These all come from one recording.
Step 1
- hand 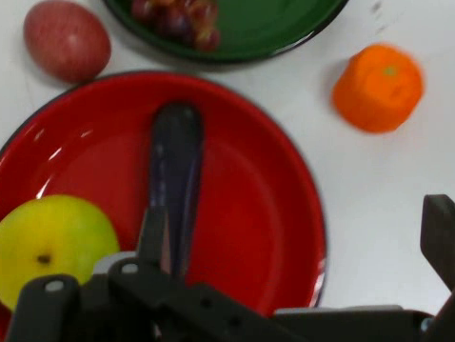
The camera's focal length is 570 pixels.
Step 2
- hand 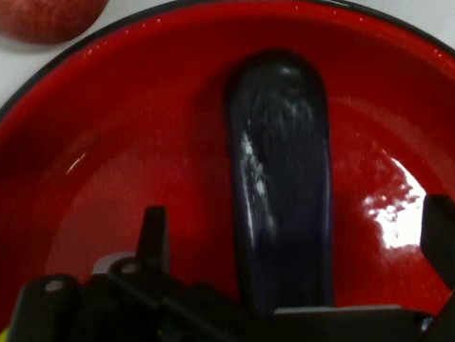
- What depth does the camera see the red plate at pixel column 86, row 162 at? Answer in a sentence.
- I'd say 22.9 centimetres.
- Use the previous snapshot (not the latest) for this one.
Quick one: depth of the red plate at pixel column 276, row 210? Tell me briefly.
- Estimated at 41.9 centimetres.
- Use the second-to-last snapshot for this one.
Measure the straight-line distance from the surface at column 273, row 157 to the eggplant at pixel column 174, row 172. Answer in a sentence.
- The distance is about 7.3 centimetres.
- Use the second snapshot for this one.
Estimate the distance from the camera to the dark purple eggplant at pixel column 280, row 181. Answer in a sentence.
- I'd say 19.9 centimetres.
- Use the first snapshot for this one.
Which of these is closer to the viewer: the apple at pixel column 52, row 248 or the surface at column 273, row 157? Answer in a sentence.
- The apple at pixel column 52, row 248 is nearer.
